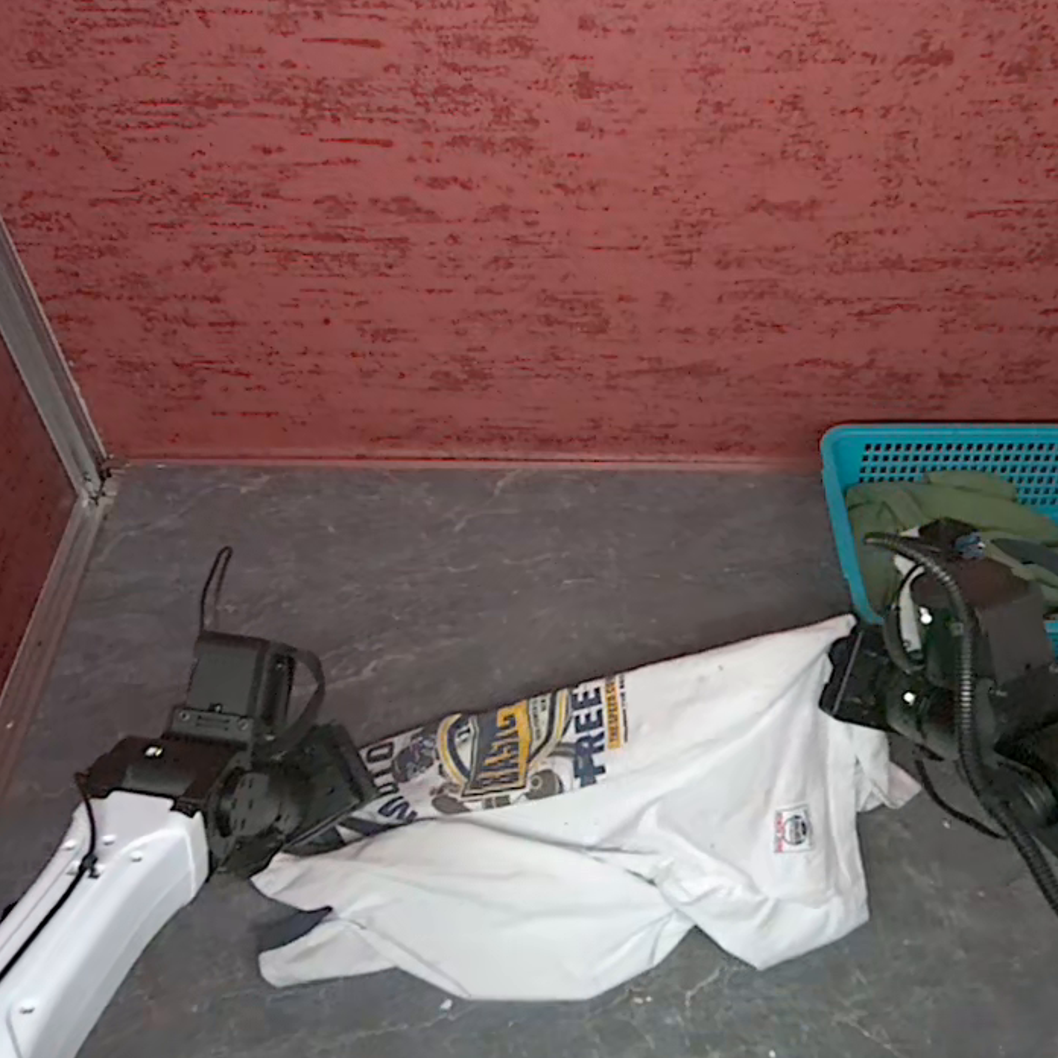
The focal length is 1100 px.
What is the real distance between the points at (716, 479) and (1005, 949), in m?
0.568
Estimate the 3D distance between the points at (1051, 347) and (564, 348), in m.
0.509
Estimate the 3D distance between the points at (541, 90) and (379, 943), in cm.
71.4
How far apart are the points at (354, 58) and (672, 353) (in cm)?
42.2
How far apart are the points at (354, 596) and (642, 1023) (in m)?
0.506
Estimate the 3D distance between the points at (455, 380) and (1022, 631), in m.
0.726
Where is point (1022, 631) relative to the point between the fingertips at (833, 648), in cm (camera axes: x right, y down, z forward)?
4.8, -2.5, -22.7
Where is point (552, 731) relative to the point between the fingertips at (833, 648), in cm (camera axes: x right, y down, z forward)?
-21.3, 7.6, 9.3
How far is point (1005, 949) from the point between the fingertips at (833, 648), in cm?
30.5
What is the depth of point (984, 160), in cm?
98.2
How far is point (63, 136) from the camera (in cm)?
97.0
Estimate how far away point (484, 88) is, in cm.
92.8
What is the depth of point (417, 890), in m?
0.880
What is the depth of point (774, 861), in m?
0.843
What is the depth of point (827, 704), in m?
0.729
